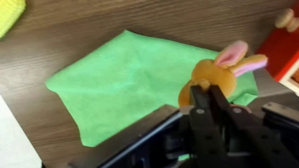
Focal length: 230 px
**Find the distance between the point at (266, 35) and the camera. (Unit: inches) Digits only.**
12.3

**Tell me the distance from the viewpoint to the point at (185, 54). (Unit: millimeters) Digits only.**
334

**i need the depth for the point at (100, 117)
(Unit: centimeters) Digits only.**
40.3

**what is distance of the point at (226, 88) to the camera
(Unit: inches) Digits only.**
6.8

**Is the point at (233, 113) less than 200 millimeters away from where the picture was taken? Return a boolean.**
True

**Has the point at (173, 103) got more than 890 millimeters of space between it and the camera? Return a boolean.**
False

